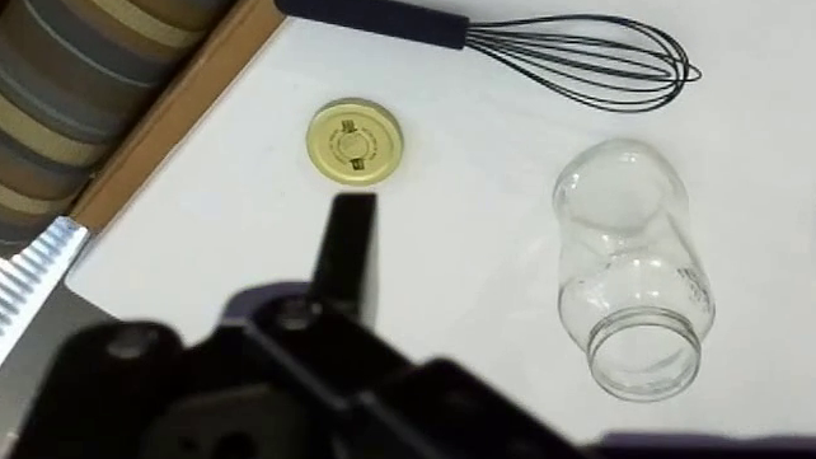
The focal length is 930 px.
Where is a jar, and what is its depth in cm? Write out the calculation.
Location: (641, 287)
Edge pixels: (558, 290), (696, 254)
Size in the image = √((696 - 558)² + (290 - 254)²) = 143 px
Real size ≈ 8.3 cm
Distance = focal length · real size / size in the image = 930 · 8.3 / 143 = 54.0 cm
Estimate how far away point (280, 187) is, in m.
0.68
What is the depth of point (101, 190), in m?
0.73
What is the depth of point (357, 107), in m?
0.62
